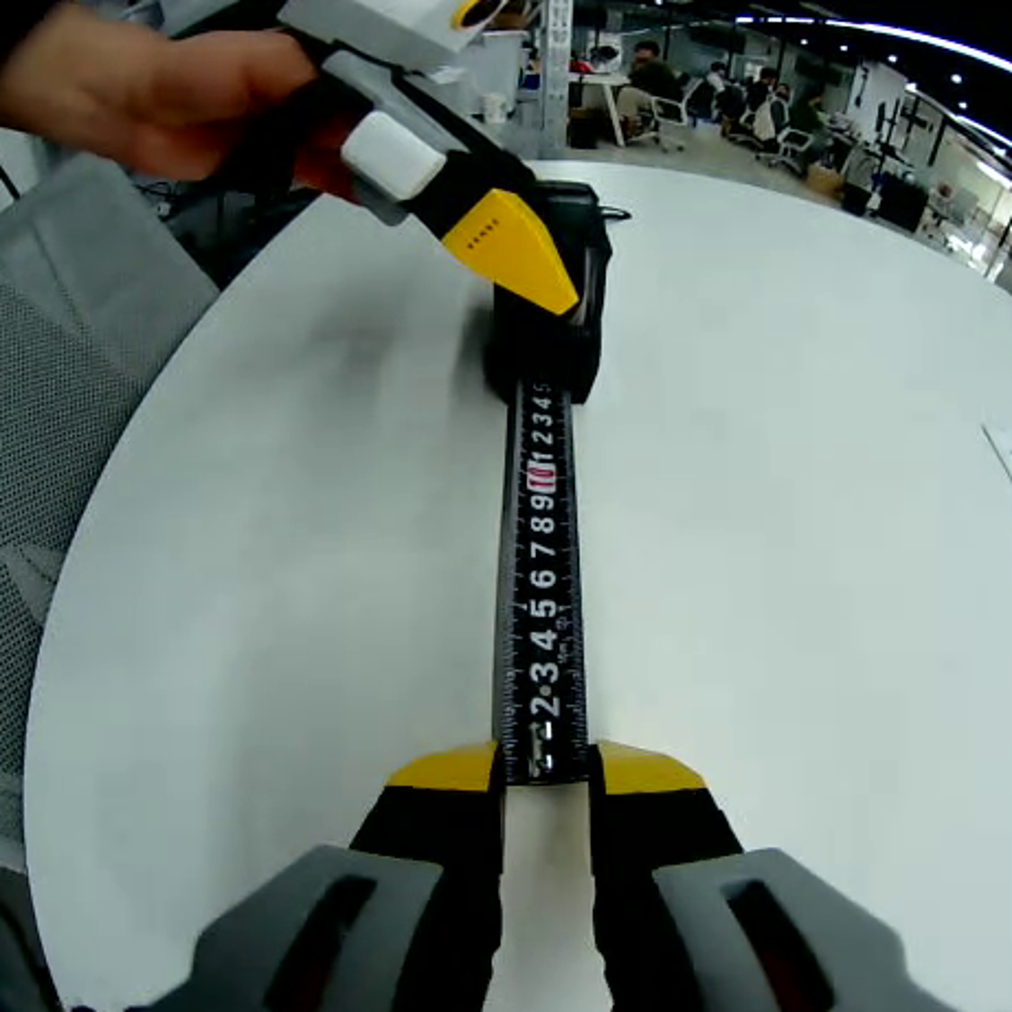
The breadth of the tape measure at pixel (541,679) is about 2.3 cm.
